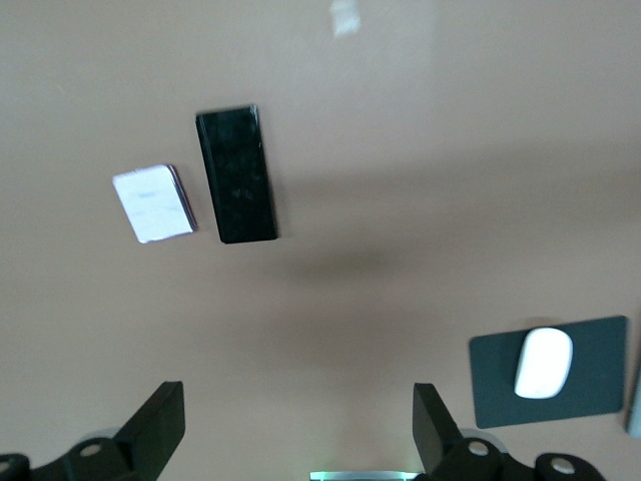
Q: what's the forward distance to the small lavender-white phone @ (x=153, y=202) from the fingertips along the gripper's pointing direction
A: 30.7 cm
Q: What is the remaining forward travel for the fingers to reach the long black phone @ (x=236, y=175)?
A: 30.2 cm
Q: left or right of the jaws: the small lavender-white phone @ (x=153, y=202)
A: Left
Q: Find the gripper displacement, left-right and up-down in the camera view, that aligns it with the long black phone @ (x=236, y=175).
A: Left 9.2 cm / up 11.7 cm
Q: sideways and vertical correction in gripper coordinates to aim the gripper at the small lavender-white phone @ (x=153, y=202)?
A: Left 19.3 cm / up 8.6 cm
